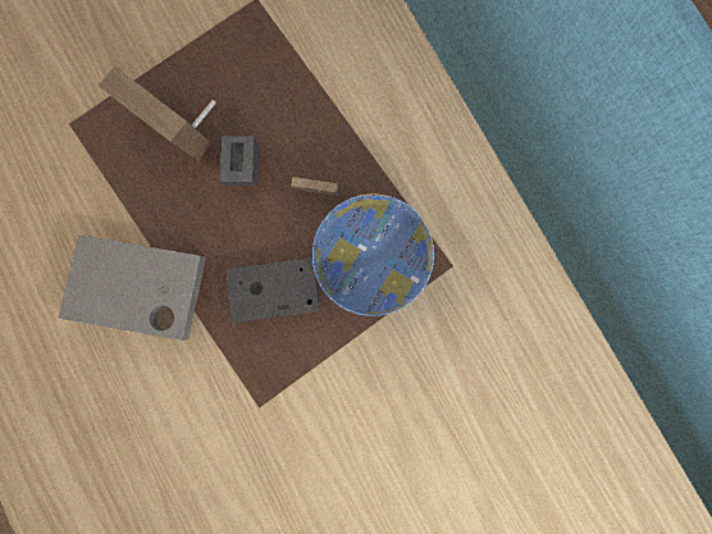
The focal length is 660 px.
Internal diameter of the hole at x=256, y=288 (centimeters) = 2.1 cm
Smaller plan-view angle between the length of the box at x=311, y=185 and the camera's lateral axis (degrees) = 9 degrees
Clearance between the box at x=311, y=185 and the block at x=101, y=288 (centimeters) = 17.9 cm
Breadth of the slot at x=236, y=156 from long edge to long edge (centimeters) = 2.1 cm
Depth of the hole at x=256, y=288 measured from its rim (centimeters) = 1.1 cm
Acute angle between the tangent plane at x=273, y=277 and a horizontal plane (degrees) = 0 degrees
